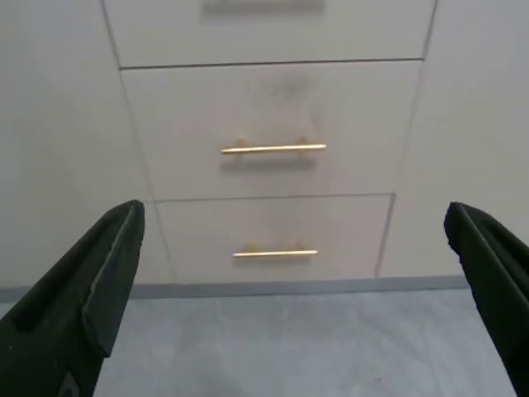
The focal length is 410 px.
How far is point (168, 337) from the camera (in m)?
0.828
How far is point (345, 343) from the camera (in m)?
0.809
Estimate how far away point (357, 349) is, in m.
0.799
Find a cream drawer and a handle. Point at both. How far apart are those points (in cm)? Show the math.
Cream drawer: pixel (336, 104), depth ≈ 59.5 cm
Handle: pixel (303, 147), depth ≈ 63.5 cm
Gap in the image plane ≈ 7.3 cm
Depth gap = 63.5 - 59.5 = 4.0 cm
Distance = sqrt(gap in the image plane^2 + depth gap^2) = sqrt(7.3^2 + 4.0^2) = 8.3 cm
